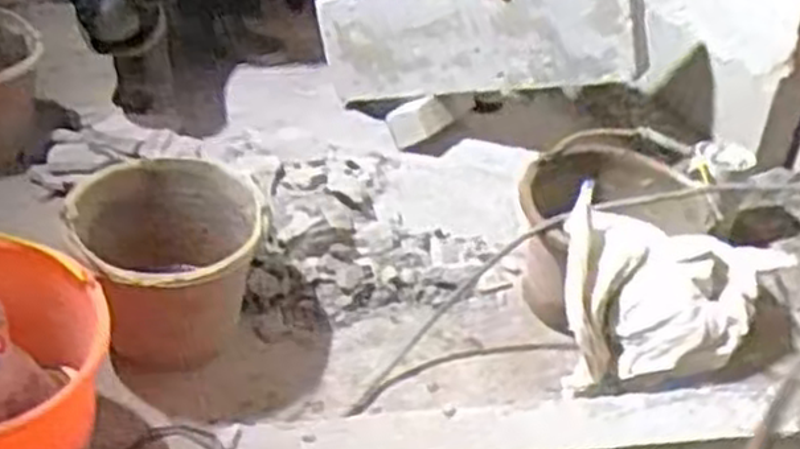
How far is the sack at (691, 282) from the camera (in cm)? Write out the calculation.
Opposite edges: (565, 260), (792, 260)
Actual span ≈ 26.2 cm
Span in the image = 792 − 565 = 227 px
Focal length ≈ 960 px
Depth = focal length × actual span ÷ span in the image = 960 × 26.2 ÷ 227 = 110.8 cm
